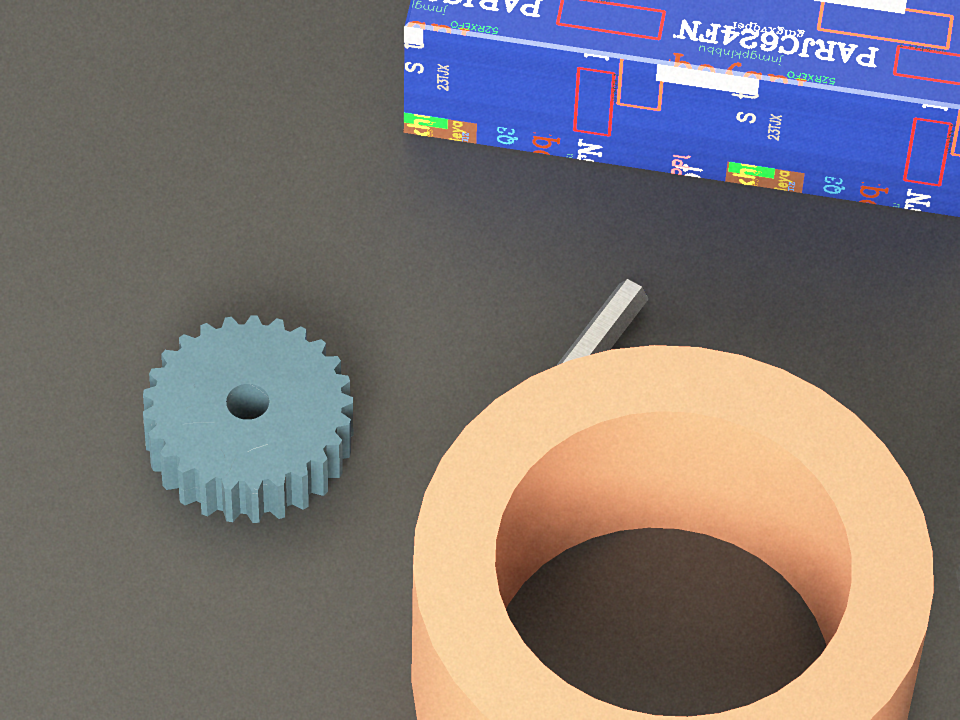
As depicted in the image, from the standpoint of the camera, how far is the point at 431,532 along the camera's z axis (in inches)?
34.80

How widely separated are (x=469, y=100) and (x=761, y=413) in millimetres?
129

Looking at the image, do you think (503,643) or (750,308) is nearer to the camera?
(503,643)

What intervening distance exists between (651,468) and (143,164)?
0.158 meters

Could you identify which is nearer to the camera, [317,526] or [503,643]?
[503,643]

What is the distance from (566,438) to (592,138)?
117 mm

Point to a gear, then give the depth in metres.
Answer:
(233,446), 0.936 metres

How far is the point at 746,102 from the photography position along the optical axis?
38.20 inches

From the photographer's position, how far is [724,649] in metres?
0.925

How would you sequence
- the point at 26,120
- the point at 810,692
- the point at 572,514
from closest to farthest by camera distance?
the point at 810,692 < the point at 572,514 < the point at 26,120

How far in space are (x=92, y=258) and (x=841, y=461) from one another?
0.195m

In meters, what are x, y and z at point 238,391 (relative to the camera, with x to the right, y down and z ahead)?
(-0.055, 0.007, 0.947)

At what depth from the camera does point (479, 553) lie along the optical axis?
881mm

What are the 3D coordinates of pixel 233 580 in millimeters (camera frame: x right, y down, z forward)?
(-55, 50, 932)

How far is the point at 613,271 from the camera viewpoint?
0.982 m

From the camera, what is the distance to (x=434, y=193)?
3.261 feet

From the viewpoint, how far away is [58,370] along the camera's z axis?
0.963 meters

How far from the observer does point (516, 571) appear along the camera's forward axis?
923 millimetres
